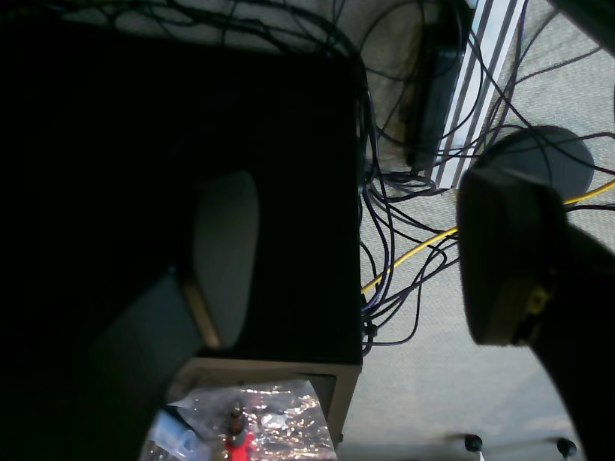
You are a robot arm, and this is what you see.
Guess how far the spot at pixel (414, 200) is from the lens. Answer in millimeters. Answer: That's 764 millimeters.
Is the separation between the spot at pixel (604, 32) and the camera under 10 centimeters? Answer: No.
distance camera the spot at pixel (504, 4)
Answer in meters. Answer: Estimated at 0.500 meters.
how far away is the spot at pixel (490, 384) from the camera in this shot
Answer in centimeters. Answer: About 120.0 centimeters from the camera.
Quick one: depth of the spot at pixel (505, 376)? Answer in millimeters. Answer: Roughly 1166 millimeters from the viewpoint.
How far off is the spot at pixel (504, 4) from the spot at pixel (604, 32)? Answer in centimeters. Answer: 34.7 centimeters or so.
